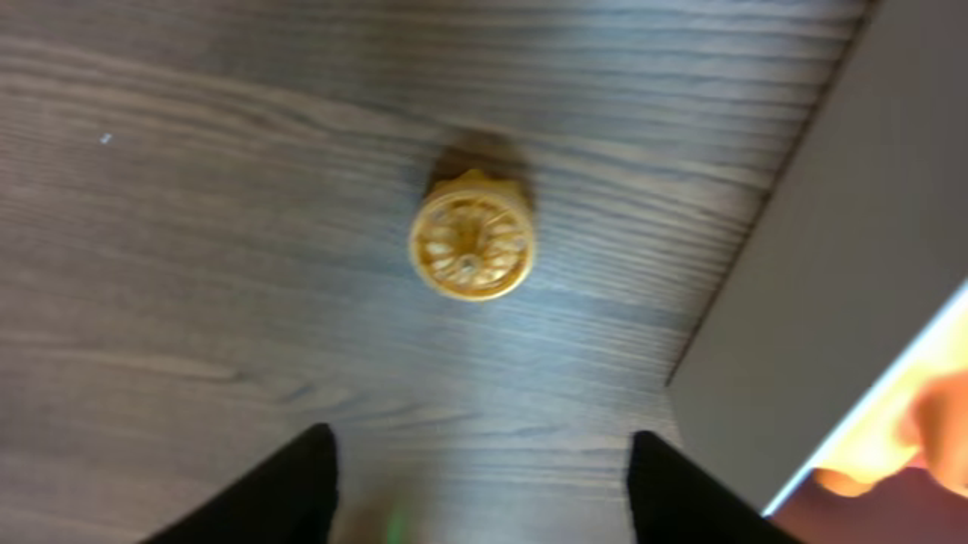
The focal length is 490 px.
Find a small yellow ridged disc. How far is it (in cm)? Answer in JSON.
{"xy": [472, 233], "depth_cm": 19.2}
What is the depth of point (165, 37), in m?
0.185
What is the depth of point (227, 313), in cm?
25.6
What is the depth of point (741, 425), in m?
0.184
